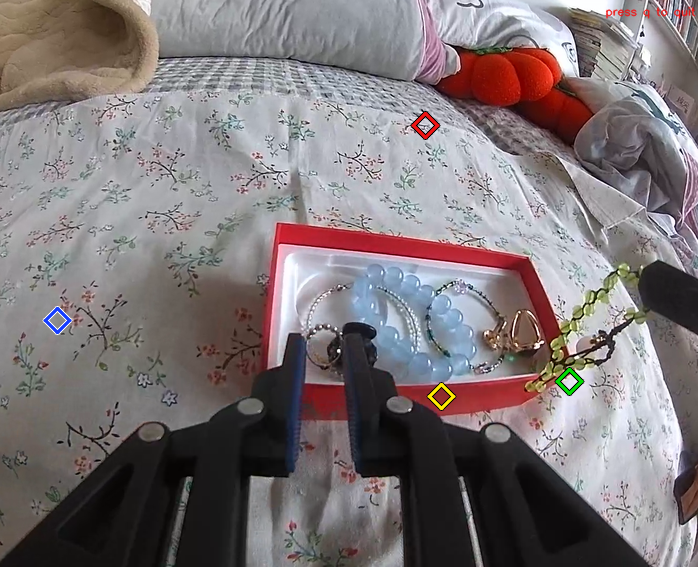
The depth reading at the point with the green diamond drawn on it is 8.3in.
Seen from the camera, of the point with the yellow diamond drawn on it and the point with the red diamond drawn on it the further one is the point with the red diamond drawn on it.
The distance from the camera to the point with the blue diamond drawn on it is 5.9in.
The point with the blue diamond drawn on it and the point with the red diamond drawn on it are 17.8in apart.
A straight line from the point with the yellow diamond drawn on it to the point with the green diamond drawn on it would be 6.1in long.
